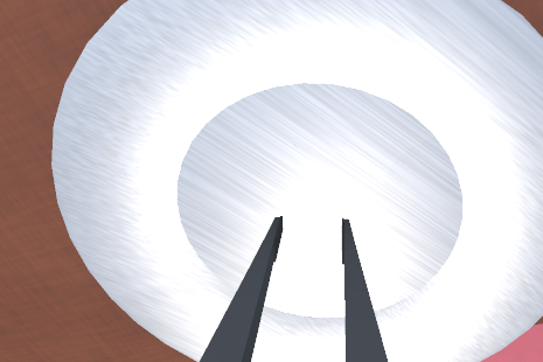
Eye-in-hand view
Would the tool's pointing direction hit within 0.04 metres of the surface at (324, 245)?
yes
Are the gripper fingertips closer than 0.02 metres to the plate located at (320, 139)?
no
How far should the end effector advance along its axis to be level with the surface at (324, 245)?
~0.4 inches
